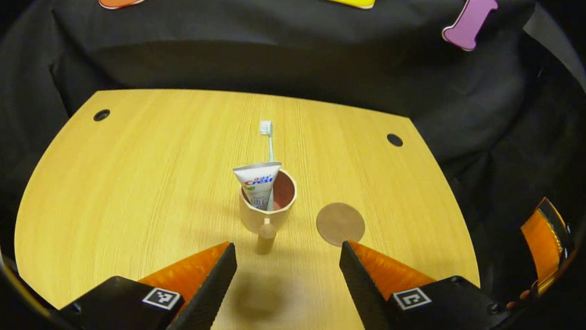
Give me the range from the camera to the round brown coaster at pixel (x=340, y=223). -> Approximately 32.1 cm.
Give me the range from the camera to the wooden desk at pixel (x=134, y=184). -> Approximately 28.1 cm.
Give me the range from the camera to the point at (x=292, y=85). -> Approximately 51.2 cm.
